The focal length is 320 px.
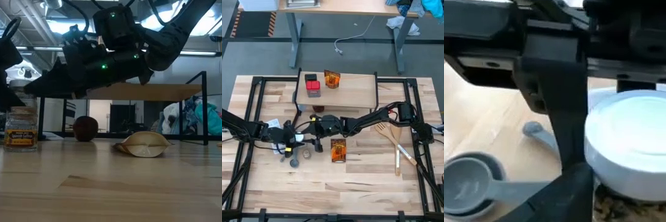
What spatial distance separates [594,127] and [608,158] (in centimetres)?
1.4

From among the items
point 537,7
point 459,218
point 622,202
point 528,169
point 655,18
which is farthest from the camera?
point 537,7

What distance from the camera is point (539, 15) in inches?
15.13

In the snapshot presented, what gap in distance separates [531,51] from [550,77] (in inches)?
0.50

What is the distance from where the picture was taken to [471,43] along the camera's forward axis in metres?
0.136

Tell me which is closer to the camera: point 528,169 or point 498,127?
point 528,169

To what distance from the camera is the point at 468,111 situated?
0.305m

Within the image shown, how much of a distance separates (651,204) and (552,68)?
0.209 ft

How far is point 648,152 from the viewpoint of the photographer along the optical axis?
0.093 metres

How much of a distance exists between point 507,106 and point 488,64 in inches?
6.28

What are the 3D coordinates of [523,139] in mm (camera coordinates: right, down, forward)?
(-24, 23, 265)

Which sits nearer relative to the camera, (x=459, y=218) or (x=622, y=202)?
(x=622, y=202)

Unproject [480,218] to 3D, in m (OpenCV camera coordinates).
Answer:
(-0.045, 0.067, 0.209)

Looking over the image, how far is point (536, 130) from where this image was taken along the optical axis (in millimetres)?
254

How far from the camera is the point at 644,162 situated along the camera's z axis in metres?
0.091

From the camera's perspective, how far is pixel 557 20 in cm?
37.1

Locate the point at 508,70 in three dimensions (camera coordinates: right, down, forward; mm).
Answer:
(-20, -18, 153)

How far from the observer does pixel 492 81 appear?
0.166m

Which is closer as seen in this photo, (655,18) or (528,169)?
(655,18)

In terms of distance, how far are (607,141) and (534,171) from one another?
5.70 inches

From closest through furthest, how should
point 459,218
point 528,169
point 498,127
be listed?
point 459,218 → point 528,169 → point 498,127

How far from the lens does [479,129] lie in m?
0.283

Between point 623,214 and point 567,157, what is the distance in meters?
0.041
